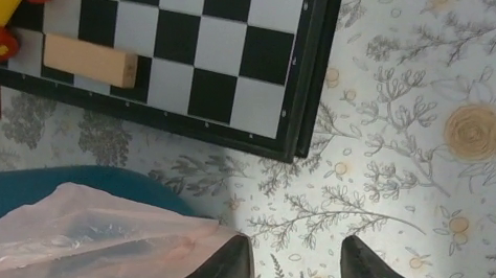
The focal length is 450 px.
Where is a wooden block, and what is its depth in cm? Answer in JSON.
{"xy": [85, 59], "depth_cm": 33.6}
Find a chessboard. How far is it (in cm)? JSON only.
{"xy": [210, 1], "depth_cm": 31.2}
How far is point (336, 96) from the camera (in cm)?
33.3
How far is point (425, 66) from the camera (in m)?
0.311
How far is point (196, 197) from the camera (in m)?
0.386
